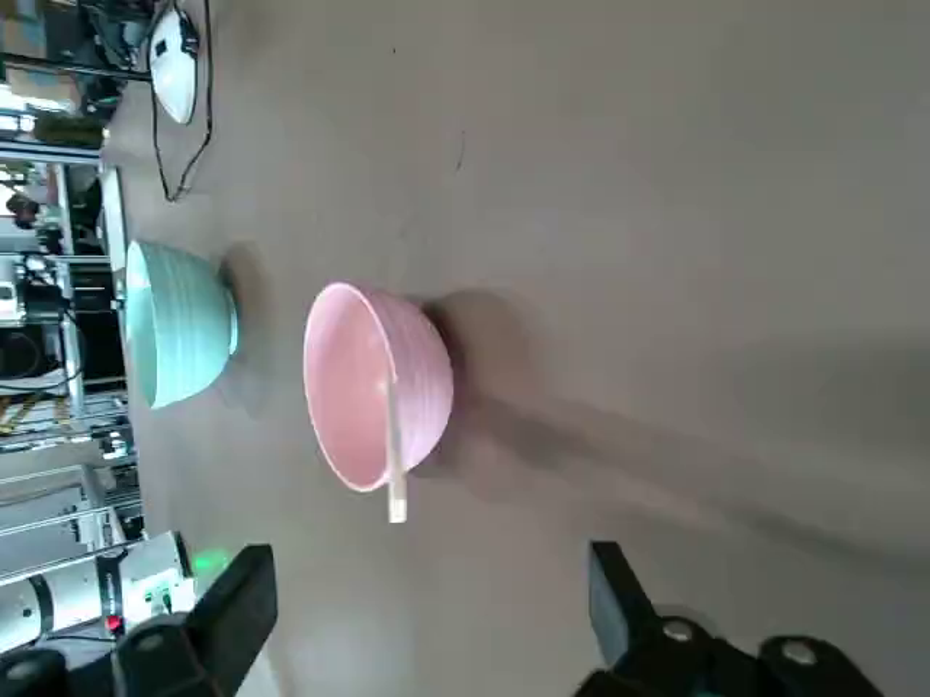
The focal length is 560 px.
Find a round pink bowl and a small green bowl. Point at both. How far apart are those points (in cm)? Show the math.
Round pink bowl: at (366, 337), depth ~ 36.4 cm
Small green bowl: at (182, 327), depth ~ 59.5 cm
Offset in the image plane ~ 23.8 cm
Depth offset = 59.5 - 36.4 = 23.1 cm
Straight-line distance = sqrt(offset in the image plane**2 + depth offset**2) = sqrt(23.8**2 + 23.1**2) = 33.2 cm
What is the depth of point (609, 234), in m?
0.235
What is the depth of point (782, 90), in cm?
17.6
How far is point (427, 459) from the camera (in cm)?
36.6
